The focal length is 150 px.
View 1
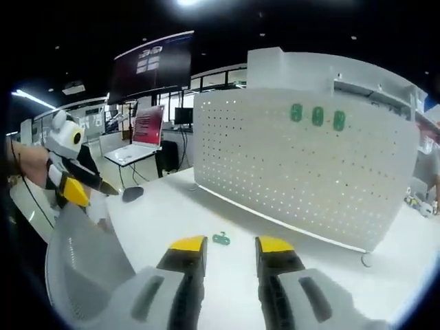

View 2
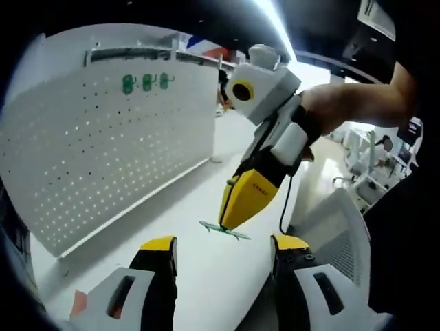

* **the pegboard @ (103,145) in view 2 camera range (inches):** 9
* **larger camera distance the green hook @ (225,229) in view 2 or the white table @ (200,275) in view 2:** white table
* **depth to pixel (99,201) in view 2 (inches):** 10
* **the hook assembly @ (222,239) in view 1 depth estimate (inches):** 13
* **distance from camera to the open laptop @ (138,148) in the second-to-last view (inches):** 29
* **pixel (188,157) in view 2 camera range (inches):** 20
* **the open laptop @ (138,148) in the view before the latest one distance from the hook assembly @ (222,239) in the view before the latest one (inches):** 29
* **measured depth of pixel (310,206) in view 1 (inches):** 13
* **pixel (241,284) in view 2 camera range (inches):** 8
